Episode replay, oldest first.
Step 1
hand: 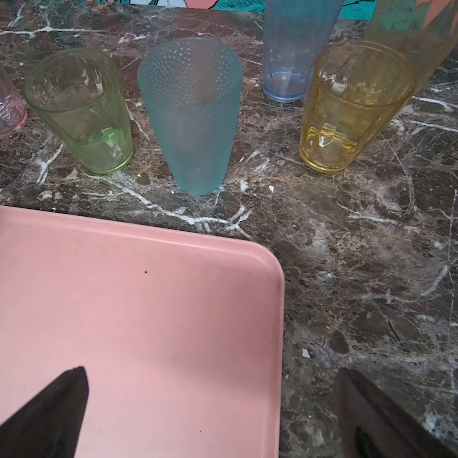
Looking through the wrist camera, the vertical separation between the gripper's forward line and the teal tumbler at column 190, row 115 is 8 centimetres up.
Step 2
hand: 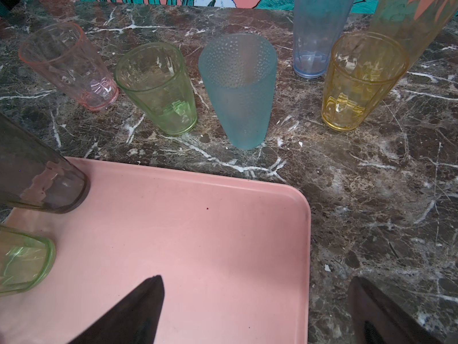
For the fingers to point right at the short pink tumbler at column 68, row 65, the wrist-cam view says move up.
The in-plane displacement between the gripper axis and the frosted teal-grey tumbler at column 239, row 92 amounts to 1 centimetre left and 7 centimetres up.
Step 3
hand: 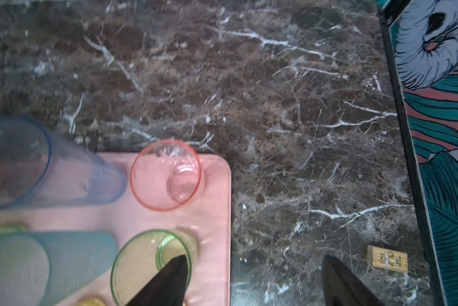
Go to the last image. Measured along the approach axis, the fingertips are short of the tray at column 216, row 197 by 19 centimetres.
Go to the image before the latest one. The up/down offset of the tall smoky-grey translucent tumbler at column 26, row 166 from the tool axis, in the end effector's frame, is 1 centimetre up.
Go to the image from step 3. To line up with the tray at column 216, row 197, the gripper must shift left.
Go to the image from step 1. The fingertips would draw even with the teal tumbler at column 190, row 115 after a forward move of 14 centimetres.
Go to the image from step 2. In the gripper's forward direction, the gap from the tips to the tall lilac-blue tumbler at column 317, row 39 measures 27 centimetres.
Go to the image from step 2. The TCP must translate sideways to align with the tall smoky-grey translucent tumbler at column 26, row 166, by 23 centimetres left.
